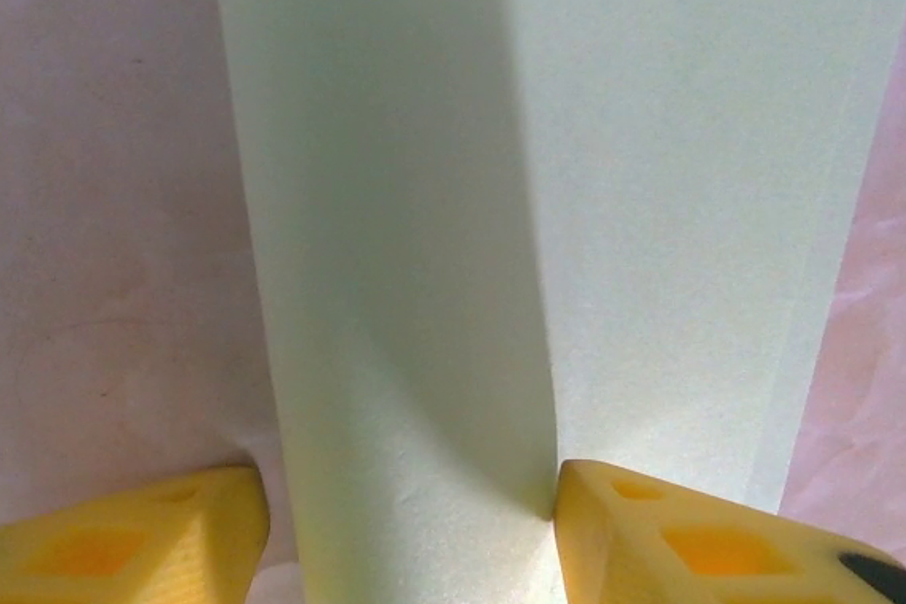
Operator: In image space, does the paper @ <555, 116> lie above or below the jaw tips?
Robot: above
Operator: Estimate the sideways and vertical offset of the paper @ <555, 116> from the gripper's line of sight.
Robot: 0.019 meters right, then 0.054 meters up
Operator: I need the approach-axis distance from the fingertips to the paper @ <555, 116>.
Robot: 0.009 meters
